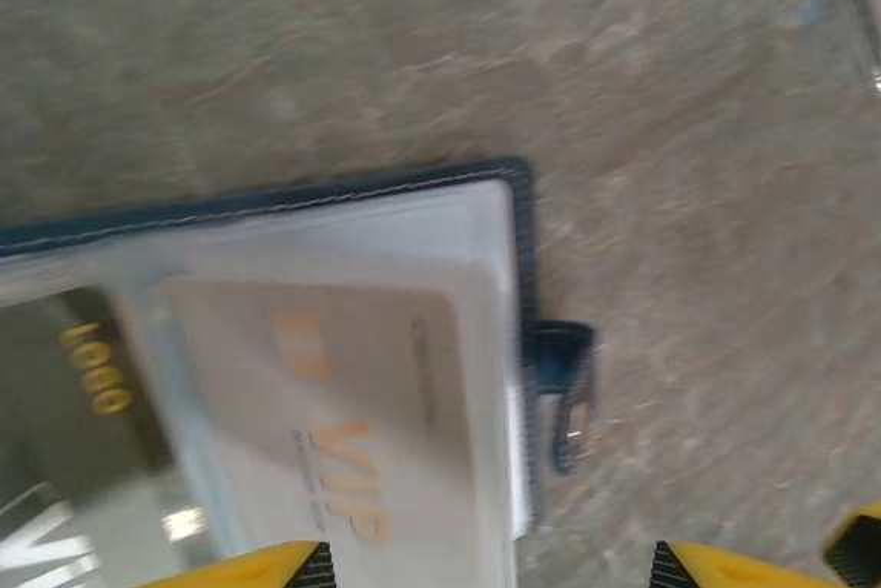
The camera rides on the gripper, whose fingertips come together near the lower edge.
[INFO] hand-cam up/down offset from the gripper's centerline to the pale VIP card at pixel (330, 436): up by 0.5in
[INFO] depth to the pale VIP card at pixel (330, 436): 4.0in
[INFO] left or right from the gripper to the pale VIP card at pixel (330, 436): left
